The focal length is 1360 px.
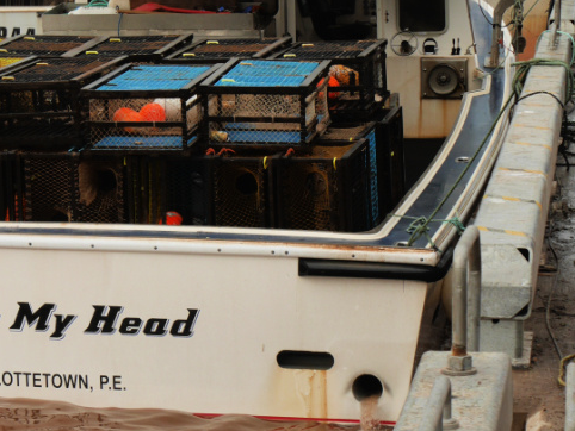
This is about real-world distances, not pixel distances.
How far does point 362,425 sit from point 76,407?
4.53ft

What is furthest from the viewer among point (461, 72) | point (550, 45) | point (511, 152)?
point (550, 45)

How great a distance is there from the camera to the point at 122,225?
21.3 ft

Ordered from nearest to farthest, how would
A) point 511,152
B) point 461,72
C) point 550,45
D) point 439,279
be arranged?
point 439,279 → point 511,152 → point 461,72 → point 550,45

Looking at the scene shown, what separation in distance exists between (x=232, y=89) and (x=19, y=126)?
1171mm

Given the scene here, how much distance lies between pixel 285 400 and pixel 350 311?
1.81ft

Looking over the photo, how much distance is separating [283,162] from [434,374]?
2055 mm

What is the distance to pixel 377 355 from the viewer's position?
628 centimetres

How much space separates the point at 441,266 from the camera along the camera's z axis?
6.23m

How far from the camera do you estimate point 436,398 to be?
12.0 feet

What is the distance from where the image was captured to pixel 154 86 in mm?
6707

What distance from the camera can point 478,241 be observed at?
5.11m

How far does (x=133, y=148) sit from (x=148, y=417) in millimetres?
1309

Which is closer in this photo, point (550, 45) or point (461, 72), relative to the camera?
point (461, 72)

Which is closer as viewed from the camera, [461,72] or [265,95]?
[265,95]

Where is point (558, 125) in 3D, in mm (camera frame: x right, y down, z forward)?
(1806, -602, 9247)

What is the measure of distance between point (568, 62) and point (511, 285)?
22.4ft

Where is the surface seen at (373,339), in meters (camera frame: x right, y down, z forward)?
(0.39, 0.57, 6.26)

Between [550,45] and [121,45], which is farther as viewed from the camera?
[550,45]

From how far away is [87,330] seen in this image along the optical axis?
21.0 ft

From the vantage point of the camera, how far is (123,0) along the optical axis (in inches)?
387

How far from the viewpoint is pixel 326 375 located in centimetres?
636

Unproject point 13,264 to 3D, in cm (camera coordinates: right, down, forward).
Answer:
(-129, 23, 636)
